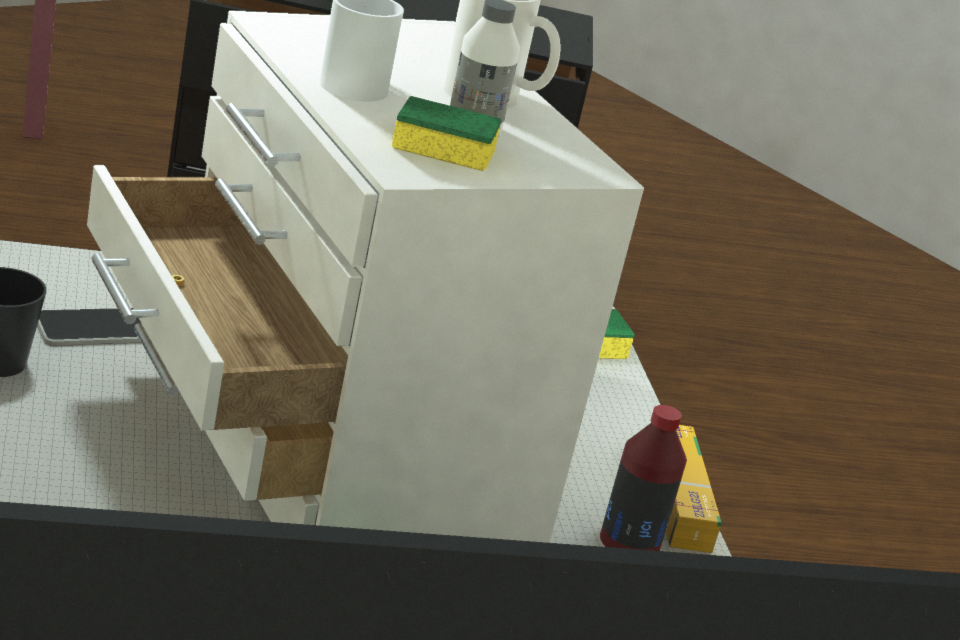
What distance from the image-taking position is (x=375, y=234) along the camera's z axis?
5.117 feet

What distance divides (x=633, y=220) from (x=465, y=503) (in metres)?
0.33

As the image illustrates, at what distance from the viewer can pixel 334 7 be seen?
1.70 meters

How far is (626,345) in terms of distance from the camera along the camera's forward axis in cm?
226.2

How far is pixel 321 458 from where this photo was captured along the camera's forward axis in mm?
1677

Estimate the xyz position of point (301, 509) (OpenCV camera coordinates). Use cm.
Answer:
(-17.2, 18.2, 170.8)

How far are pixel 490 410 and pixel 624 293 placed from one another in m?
2.41

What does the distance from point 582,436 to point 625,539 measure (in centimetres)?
23.8

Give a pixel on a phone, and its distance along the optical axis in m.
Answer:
[86,327], 2.052 m

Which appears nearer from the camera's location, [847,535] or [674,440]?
[674,440]

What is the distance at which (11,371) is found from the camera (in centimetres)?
193.9

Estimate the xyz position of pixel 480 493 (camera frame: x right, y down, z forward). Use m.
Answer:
(0.001, 0.173, 1.769)

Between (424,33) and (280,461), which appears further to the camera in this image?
(424,33)

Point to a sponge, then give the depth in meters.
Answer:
[446,133], 1.613 meters

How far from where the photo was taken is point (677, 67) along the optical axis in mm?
5232

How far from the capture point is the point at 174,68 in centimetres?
478.4

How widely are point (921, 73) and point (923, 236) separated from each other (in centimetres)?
43.0

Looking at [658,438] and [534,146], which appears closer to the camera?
[534,146]

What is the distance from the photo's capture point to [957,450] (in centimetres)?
374.9
